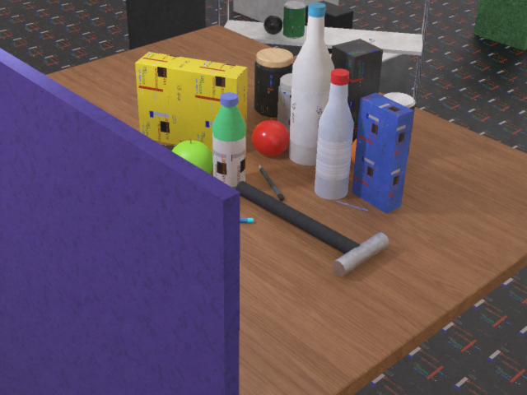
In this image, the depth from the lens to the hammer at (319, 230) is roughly 1.30 m.
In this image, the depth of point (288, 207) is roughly 1.35 m.
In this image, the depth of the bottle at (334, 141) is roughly 1.35 m.
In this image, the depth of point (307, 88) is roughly 1.43 m.
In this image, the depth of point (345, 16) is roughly 4.07 m.
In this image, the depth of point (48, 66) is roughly 4.12 m.
